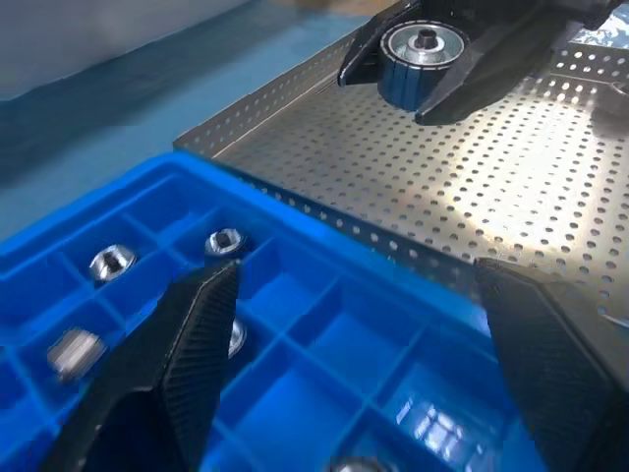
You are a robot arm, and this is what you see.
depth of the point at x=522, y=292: 8.1 centimetres
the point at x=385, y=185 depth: 34.9 centimetres
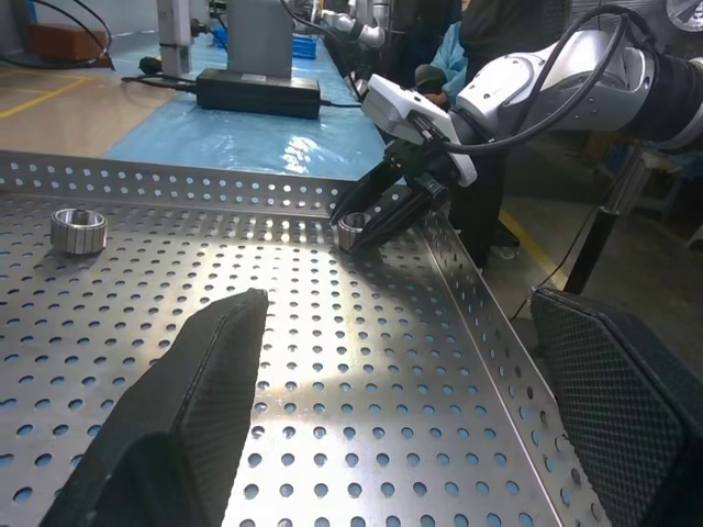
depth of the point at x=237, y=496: 17.7 centimetres
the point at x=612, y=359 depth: 7.3 centimetres
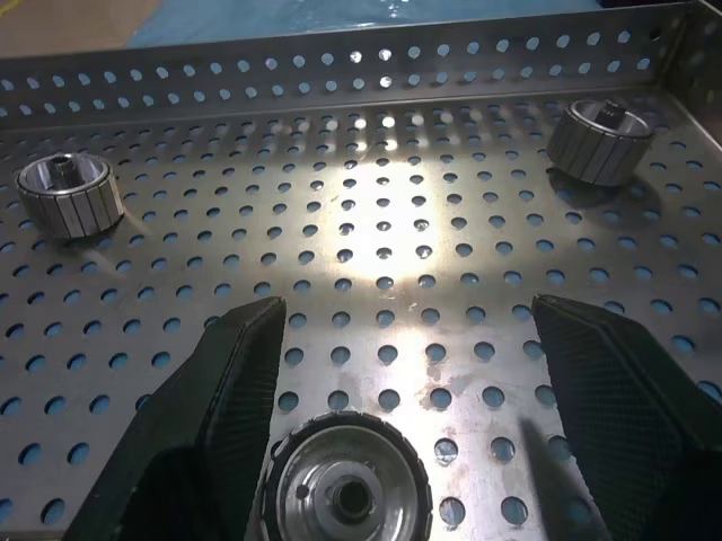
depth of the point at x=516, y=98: 22.9 centimetres
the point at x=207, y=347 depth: 7.7 centimetres
